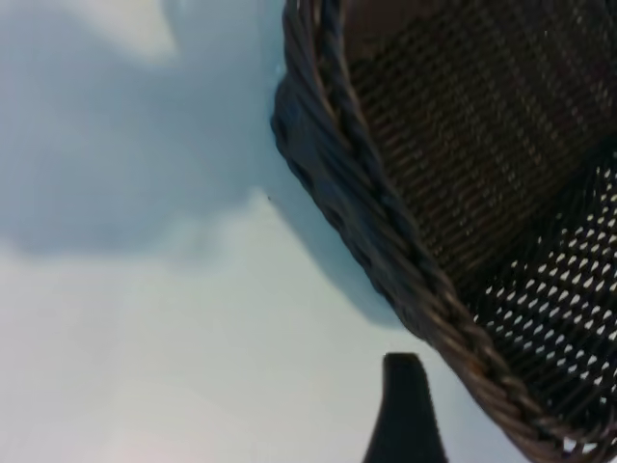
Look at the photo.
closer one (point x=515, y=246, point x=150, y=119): point x=150, y=119
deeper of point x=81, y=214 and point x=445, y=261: point x=445, y=261
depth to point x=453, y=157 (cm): 30.2
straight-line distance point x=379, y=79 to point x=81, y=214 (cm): 17.1
